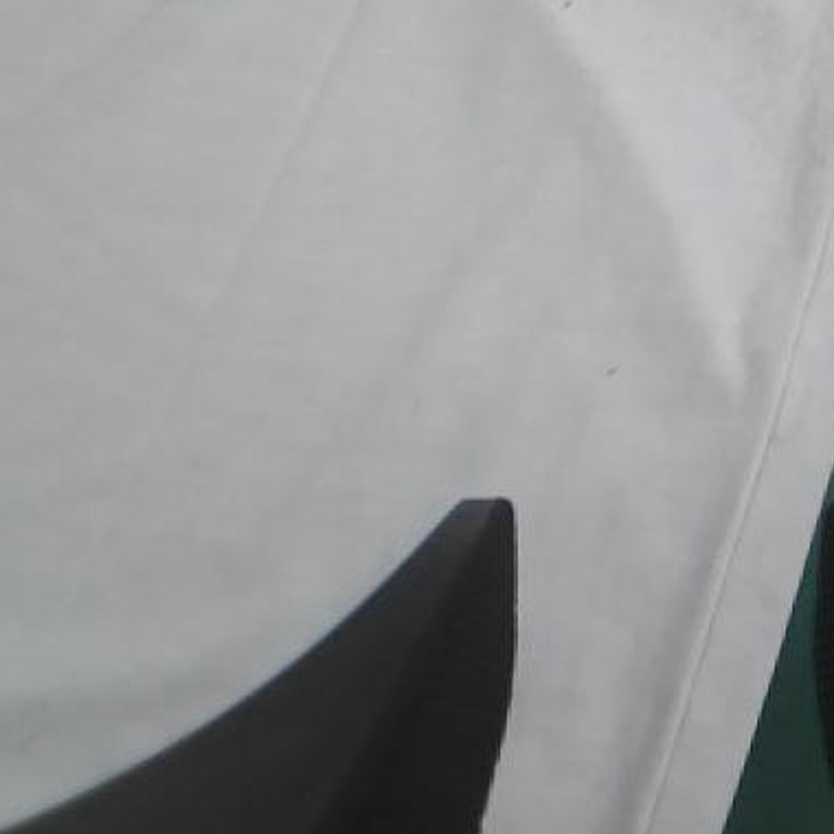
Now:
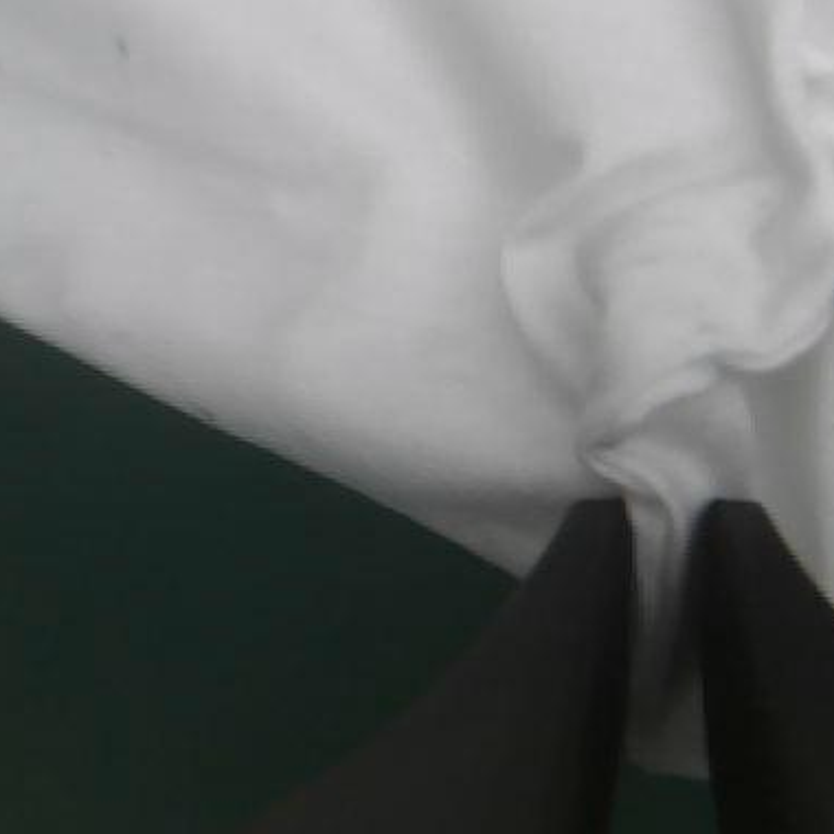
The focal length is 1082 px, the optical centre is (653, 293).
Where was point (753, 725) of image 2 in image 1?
on the gripper
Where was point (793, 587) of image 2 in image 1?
on the gripper
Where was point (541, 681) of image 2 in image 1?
on the gripper
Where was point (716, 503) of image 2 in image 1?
on the gripper
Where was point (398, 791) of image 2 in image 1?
on the gripper
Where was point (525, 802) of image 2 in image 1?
on the gripper
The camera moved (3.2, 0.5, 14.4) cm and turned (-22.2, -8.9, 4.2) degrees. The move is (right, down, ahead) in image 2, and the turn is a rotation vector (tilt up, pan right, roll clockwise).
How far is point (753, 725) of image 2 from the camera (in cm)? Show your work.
Same point in image 1: it moves with the camera, so can't triangulate
Depth ≈ 8.1 cm
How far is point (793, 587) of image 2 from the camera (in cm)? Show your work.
Same point in image 1: it moves with the camera, so can't triangulate
Depth ≈ 9.8 cm
